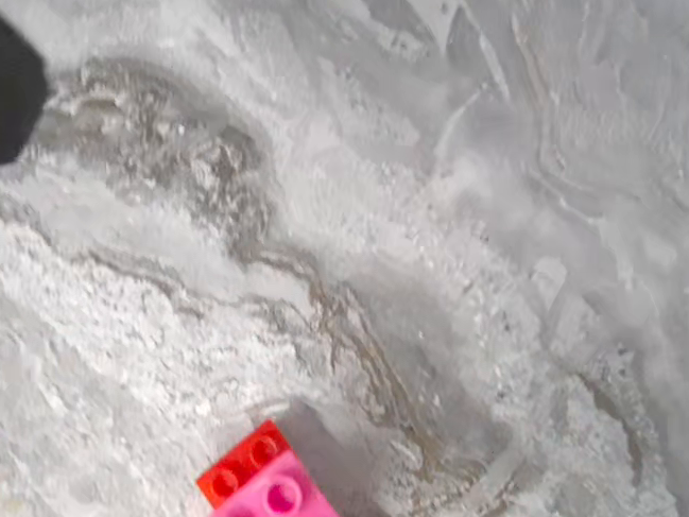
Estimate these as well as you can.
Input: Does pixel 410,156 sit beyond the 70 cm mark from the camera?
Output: nope
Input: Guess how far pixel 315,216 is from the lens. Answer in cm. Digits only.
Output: 27
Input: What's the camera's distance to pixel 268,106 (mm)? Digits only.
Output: 280
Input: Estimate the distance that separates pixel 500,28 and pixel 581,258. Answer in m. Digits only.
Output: 0.09
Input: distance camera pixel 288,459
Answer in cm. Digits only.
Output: 21
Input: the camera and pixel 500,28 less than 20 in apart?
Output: yep
